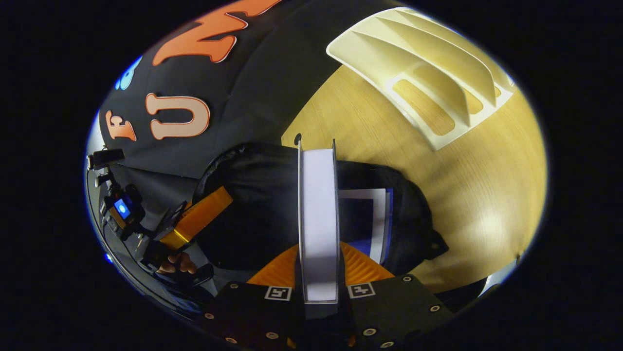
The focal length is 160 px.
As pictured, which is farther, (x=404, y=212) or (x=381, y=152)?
(x=381, y=152)

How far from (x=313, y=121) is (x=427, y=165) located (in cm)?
44.5

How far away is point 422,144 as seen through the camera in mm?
230

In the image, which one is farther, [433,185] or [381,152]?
[381,152]

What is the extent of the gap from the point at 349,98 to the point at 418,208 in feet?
1.274

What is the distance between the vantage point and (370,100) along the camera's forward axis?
0.335 m

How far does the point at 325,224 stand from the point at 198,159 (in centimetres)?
90.5

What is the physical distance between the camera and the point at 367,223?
277 mm

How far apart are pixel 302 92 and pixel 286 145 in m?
0.297

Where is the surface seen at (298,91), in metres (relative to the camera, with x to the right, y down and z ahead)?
(-0.054, -0.391, 0.526)

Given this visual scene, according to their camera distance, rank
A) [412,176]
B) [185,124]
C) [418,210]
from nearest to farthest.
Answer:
[418,210], [412,176], [185,124]

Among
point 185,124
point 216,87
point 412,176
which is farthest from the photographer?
point 185,124

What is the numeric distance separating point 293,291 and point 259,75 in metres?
0.593

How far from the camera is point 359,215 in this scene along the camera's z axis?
293 millimetres

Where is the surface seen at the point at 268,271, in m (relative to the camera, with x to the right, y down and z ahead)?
(-0.031, 0.072, 0.088)

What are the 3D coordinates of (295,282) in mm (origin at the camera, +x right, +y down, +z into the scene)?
(-10, 71, 76)

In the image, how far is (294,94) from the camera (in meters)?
0.536

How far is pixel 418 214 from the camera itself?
0.659 ft

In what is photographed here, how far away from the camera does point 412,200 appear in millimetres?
213

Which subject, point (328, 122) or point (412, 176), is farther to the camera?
point (328, 122)

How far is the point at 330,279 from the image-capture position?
0.330ft

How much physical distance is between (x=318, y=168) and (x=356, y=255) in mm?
88

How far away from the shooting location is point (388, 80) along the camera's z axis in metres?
0.261
